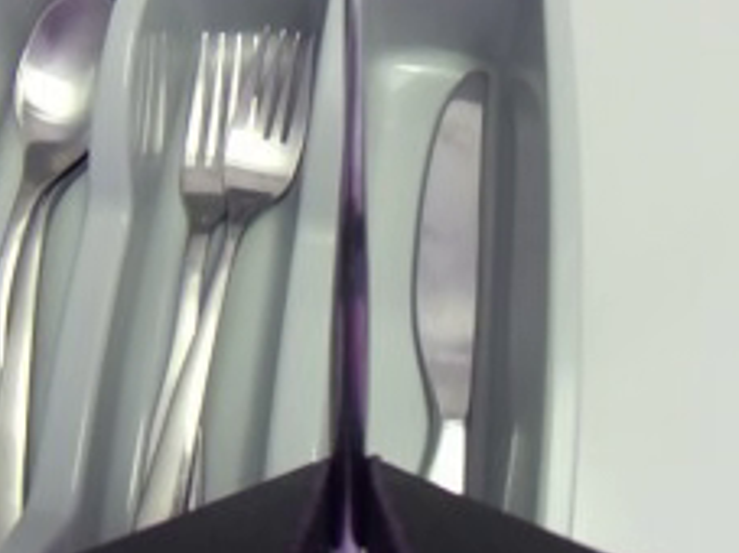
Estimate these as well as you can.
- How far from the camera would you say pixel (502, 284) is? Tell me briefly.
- Roughly 22.2 centimeters from the viewpoint.
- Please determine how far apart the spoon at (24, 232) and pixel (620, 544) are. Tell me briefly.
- Straight line: 21.8 centimeters.
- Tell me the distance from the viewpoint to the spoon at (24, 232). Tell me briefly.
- 22.8 centimeters from the camera.
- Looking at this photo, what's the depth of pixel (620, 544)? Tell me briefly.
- Depth: 21.2 centimeters.
